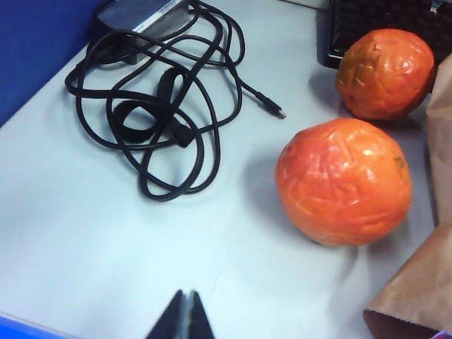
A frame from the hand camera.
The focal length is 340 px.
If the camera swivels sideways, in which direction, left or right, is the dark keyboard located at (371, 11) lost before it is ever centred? left
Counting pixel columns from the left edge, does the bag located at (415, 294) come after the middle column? yes
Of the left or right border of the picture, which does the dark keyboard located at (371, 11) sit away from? left
